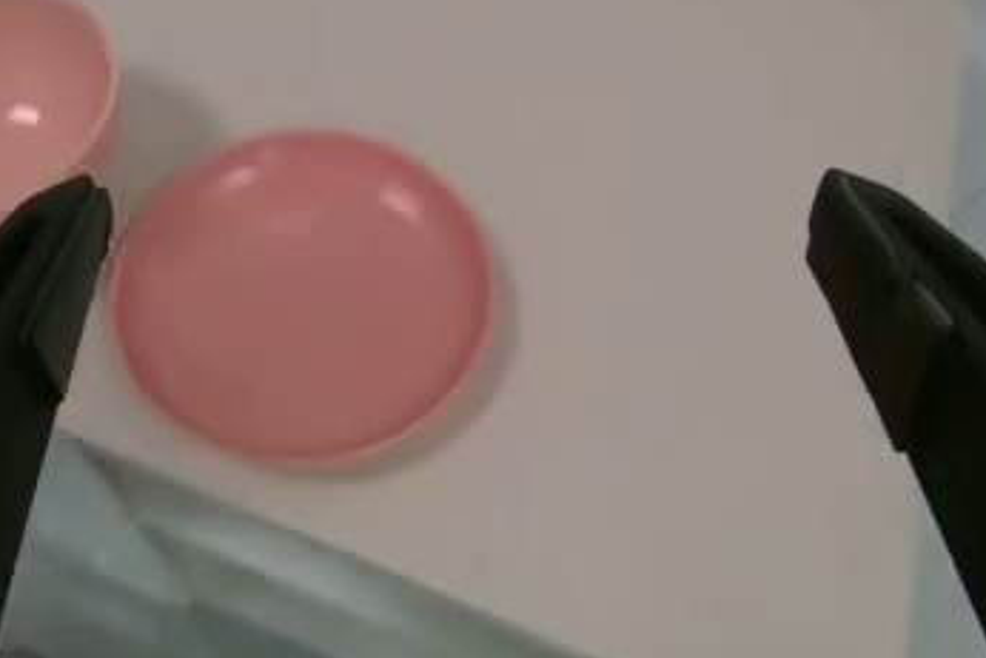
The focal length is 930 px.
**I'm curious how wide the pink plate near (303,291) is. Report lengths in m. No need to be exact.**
Approximately 0.17m

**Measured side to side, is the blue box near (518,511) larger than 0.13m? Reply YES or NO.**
There isn't a blue box in this view.

